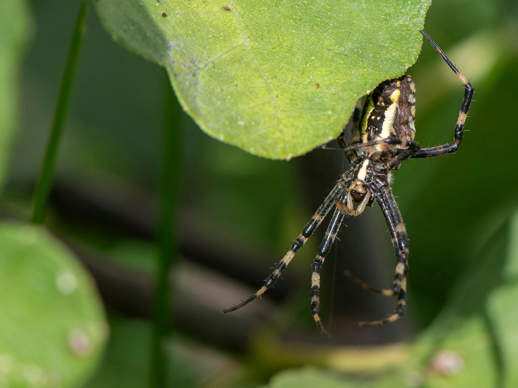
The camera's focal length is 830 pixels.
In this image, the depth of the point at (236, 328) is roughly ten centimetres.
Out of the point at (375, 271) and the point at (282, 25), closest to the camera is the point at (282, 25).
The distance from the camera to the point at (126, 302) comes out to ten centimetres.
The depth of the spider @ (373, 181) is ten centimetres.
